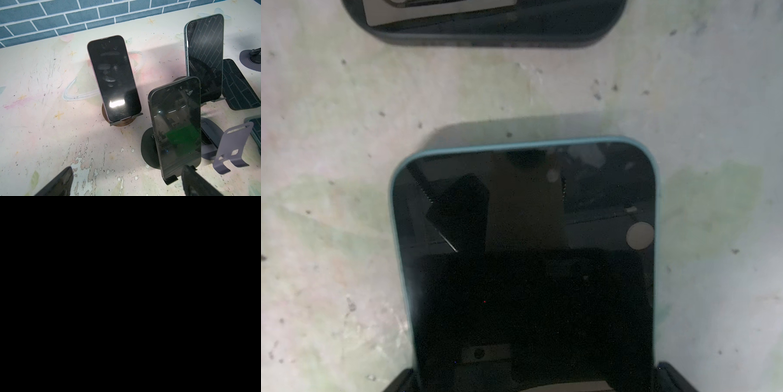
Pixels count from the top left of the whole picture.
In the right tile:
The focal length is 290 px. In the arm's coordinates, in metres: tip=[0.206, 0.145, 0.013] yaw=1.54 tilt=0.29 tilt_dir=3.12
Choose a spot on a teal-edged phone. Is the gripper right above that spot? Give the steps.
Teal-edged phone: pixel (523, 255)
Where the gripper would land: (528, 379)
Error right in the image ≈ -0.001 m
Error up in the image ≈ 0.040 m
Image right, in the arm's axes = (cos(yaw), sin(yaw)) = (cos(1.54), sin(1.54)) = (0.031, 1.000)
Image up, in the arm's axes = (-sin(yaw), cos(yaw)) = (-1.000, 0.031)
Move = error right × image right + error up × image up = -0.001 × (0.031, 1.000) + 0.040 × (-1.000, 0.031) = (-0.040, 0.000) m
New position = tip + move = (0.206, 0.145) + (-0.040, 0.000) = (0.166, 0.145) m
Length of the move = √((-0.040)² + 0.000²) = 0.040 m
Lined up (within 0.02 m)? 0.040 ≥ 0.02, so no
